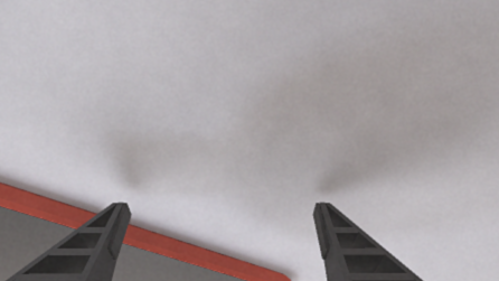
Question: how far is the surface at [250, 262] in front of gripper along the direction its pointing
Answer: That'd be 0.005 m.

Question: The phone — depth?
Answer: It's about 0.127 m away.

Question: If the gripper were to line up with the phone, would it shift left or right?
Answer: For the phone, it's left.

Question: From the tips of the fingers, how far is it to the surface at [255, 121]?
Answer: That's about 0.035 m.

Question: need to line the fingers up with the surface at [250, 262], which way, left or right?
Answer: The answer is right.

